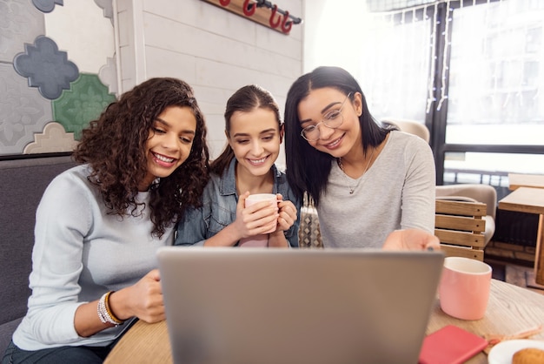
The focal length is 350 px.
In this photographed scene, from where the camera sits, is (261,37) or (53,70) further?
(261,37)

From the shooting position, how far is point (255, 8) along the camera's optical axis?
2117mm

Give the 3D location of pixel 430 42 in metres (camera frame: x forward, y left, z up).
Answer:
(3.22, -1.46, 1.28)

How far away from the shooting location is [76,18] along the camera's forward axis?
1396mm

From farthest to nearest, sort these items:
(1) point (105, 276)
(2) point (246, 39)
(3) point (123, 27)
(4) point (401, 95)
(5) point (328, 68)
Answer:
(4) point (401, 95) > (2) point (246, 39) > (3) point (123, 27) > (5) point (328, 68) > (1) point (105, 276)

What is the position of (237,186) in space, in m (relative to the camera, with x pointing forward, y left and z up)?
(1.32, 0.13, -0.02)

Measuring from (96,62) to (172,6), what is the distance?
50 cm

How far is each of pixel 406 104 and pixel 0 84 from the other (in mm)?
3148

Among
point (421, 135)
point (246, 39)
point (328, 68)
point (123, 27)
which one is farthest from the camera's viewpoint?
point (421, 135)

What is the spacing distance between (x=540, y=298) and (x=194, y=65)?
68.4 inches

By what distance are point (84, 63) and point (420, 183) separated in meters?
1.38

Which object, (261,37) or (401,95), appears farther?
(401,95)

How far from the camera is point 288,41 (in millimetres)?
2586

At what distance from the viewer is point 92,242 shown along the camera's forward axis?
97cm

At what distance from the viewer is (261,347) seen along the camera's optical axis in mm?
451

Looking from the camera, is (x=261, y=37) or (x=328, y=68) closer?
(x=328, y=68)

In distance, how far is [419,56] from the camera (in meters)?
3.27

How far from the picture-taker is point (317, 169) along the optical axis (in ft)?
4.35

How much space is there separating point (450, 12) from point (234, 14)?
7.07 ft

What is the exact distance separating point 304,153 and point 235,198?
0.30 m

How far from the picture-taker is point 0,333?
114cm

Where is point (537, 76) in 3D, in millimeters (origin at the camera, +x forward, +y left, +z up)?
(2836, -2152, 856)

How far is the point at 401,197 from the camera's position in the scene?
1.23 metres
